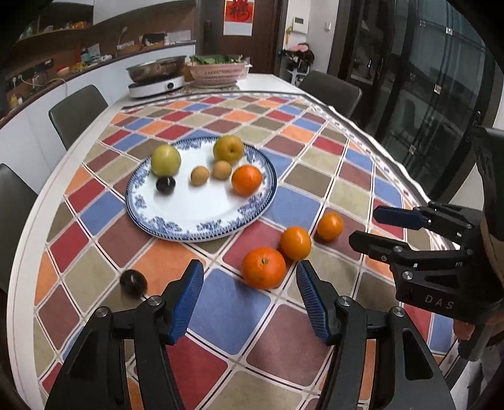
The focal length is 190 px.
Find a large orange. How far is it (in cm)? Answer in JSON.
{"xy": [263, 266], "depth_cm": 16.3}
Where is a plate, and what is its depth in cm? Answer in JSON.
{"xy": [195, 214], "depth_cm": 23.1}
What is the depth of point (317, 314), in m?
0.077
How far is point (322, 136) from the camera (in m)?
0.410
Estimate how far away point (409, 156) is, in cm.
96.5
